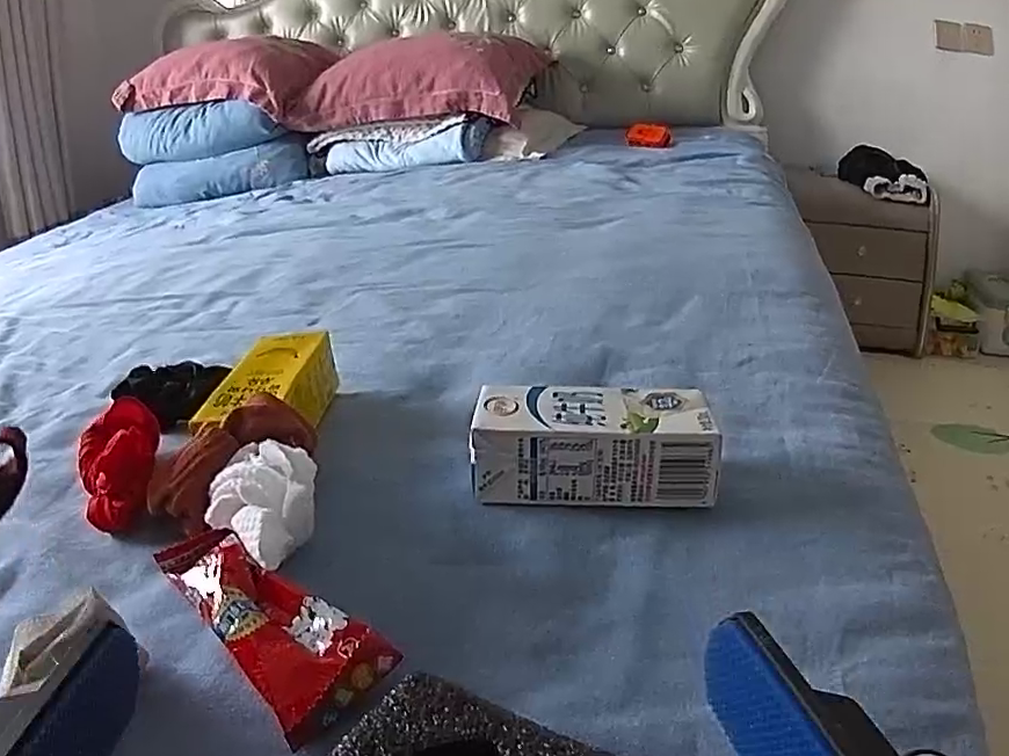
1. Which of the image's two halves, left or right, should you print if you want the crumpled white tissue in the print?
left
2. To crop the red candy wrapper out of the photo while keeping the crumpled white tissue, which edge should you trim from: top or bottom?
bottom
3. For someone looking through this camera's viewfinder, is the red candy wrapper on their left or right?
left
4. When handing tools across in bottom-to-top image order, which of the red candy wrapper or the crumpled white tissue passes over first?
the red candy wrapper
